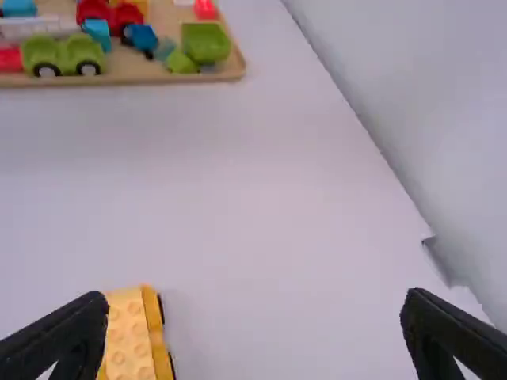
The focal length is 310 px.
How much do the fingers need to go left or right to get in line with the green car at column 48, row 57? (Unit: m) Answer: Left by 0.261 m
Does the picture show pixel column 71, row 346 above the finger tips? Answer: No
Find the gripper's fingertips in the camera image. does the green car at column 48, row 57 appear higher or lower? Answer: Higher
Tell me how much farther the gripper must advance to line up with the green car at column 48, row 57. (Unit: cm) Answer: 35.1 cm
